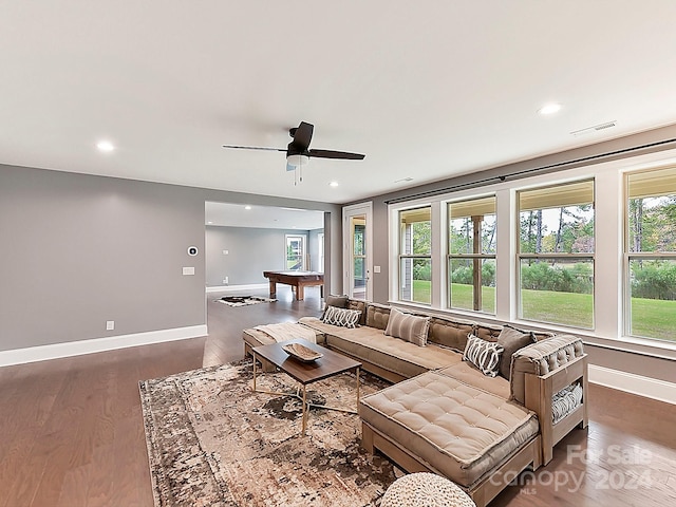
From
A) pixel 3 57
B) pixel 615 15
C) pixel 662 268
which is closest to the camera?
pixel 615 15

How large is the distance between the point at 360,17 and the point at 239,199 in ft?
15.4

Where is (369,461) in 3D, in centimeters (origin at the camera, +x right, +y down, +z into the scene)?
(21, 137, 207)

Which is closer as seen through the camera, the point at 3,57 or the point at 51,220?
the point at 3,57

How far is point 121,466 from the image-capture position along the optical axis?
206cm

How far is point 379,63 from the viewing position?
6.50ft

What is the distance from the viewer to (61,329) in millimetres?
4363

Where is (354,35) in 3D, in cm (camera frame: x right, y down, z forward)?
(9, -120, 172)

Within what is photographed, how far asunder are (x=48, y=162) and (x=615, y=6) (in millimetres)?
5589

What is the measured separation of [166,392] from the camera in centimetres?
313

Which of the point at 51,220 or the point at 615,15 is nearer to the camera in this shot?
the point at 615,15

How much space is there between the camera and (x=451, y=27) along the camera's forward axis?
5.45 ft

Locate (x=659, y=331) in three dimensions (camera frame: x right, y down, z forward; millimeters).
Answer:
(3249, 784, 3162)

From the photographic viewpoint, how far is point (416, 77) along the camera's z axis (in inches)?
83.7

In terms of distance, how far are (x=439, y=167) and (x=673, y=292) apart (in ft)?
9.13

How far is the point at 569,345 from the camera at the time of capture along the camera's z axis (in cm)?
237

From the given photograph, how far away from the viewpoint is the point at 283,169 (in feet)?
14.3

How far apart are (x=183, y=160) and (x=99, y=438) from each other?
2988mm

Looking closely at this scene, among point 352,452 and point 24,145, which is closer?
point 352,452

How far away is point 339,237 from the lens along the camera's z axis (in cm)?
742

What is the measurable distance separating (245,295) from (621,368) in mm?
9448

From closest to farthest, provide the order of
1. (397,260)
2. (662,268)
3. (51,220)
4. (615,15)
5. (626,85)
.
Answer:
(615,15) → (626,85) → (662,268) → (51,220) → (397,260)

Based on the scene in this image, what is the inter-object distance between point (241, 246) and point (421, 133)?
10291 millimetres
